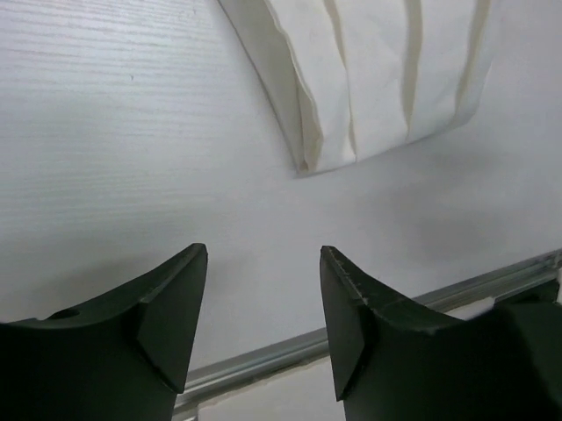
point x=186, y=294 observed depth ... 120 millimeters
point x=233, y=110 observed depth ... 235 millimeters
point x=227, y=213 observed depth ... 249 millimeters
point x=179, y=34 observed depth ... 207 millimeters
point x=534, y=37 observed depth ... 384 millimeters
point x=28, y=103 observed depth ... 179 millimeters
